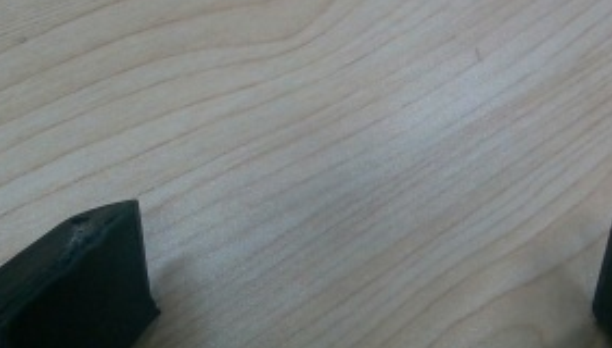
1. Tell me how far it is between the surface at (333, 288) and the surface at (161, 25). Answer in m.
0.088
2. Determine the distance from the surface at (563, 105) to the surface at (437, 268). Answer in m.
0.056
3. Can you tell how far the surface at (161, 25) is from the camera (m)?
0.135
4. Which of the two, the surface at (333, 288) or the surface at (515, 98), is further from the camera?
surface at (515, 98)
5. Camera-to-surface at (519, 179) range (m)?
0.107
6. Report the point-to-point distance between the surface at (96, 192) and the surface at (515, 98). Answer in m.
0.104
7. What distance separates the surface at (437, 268) from the camera (m)?
0.098
